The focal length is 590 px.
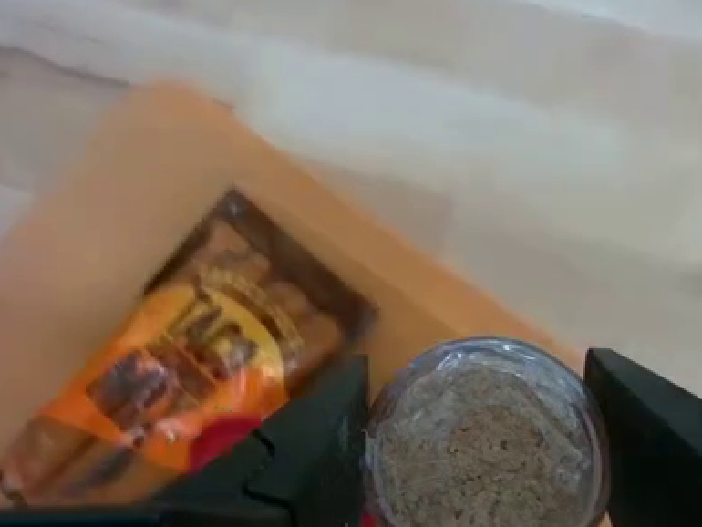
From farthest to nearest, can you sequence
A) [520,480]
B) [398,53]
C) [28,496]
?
[398,53] > [28,496] > [520,480]

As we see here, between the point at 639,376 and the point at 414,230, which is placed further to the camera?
the point at 414,230

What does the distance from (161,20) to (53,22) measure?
48 mm

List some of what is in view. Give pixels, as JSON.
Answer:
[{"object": "small glass spice jar", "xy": [485, 456]}]

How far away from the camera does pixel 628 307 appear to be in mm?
211

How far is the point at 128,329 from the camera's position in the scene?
220mm

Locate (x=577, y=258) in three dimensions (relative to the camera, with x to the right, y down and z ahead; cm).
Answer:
(8.6, -0.2, 21.8)

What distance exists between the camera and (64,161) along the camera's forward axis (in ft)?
0.874

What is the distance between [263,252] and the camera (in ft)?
0.756

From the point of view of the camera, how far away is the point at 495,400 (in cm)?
8.3

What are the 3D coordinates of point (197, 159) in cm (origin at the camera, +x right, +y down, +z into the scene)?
(-6.1, -4.2, 25.6)

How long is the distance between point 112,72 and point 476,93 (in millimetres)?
154

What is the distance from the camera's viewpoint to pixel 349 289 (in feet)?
0.735

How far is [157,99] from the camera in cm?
26.4

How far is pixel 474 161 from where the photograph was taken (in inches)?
9.19

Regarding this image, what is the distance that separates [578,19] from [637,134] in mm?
55

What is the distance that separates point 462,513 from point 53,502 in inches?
6.48

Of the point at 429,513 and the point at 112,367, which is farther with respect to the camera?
the point at 112,367
